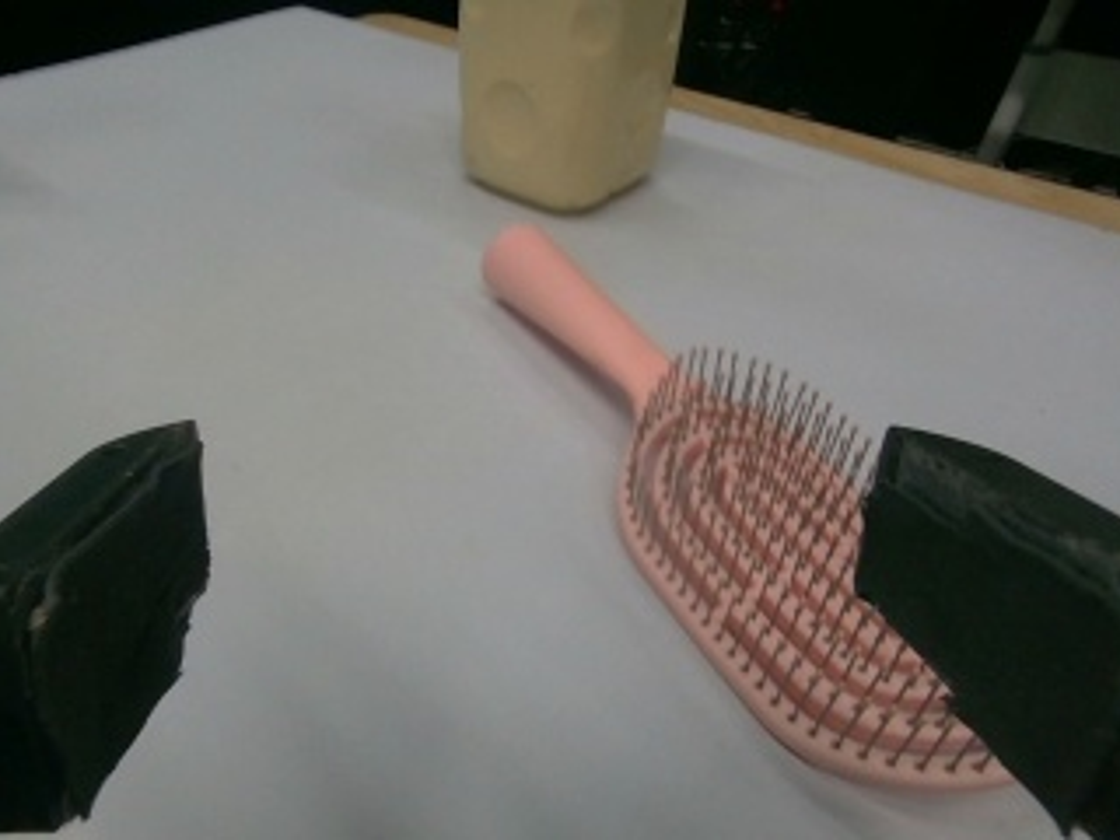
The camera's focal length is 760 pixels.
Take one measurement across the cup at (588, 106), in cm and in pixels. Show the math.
True span ≈ 9.4 cm
Edge pixels: (463, 106), (666, 106)
Apparent span = 666 − 463 = 203 px
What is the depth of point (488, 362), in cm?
27.5
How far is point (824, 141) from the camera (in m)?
0.48
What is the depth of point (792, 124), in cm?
50.2
